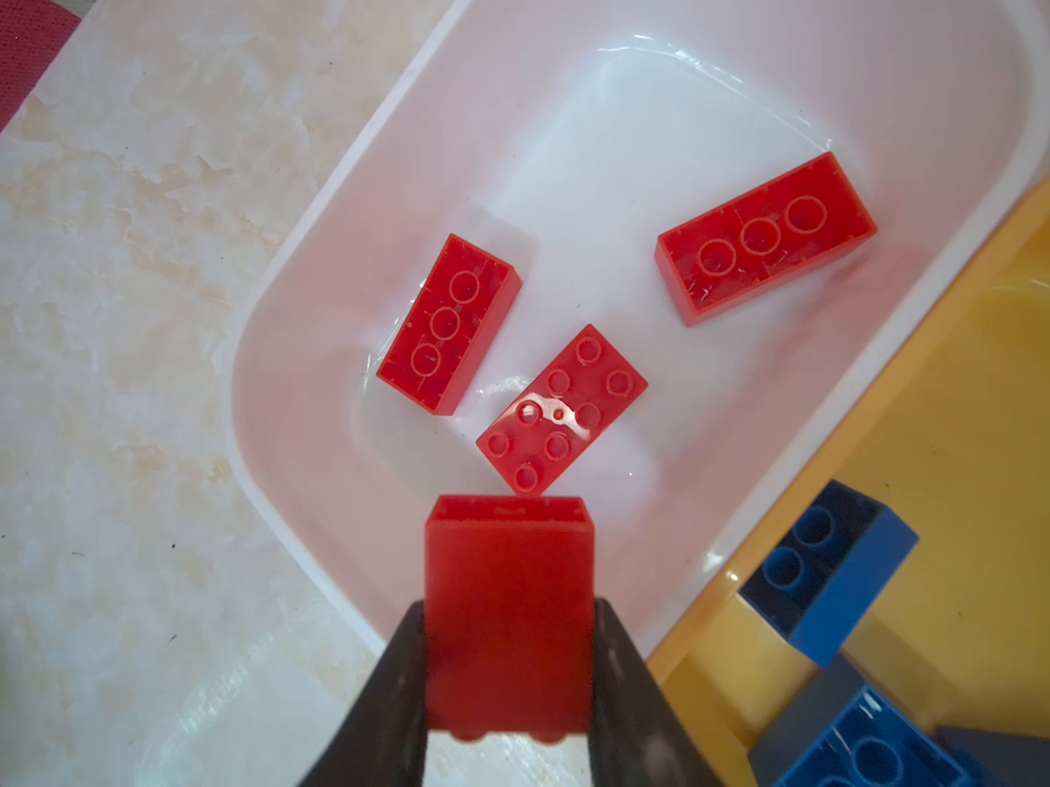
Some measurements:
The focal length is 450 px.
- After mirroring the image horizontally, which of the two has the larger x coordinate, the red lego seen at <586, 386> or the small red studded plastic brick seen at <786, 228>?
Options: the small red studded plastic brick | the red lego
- the red lego
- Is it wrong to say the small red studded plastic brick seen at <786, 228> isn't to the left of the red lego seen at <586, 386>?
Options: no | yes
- no
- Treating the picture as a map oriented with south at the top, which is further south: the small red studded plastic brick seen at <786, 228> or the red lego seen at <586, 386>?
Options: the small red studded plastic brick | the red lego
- the small red studded plastic brick
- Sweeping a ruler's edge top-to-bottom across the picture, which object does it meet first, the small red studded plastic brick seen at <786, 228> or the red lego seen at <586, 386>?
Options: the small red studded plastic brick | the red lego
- the small red studded plastic brick
